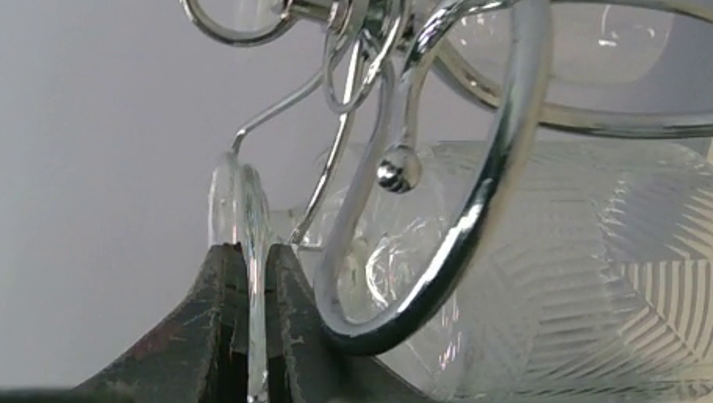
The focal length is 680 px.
**Question:** What's the distance from my viewpoint to point <102, 2> (centimeters)?
**Answer:** 42.7 centimeters.

**Question:** How far is point <36, 158> from where the picture was taken (centimeters)?
**Answer:** 43.8 centimeters.

**Question:** What's the camera depth reading for point <100, 105> (centimeters)?
**Answer:** 44.2 centimeters.

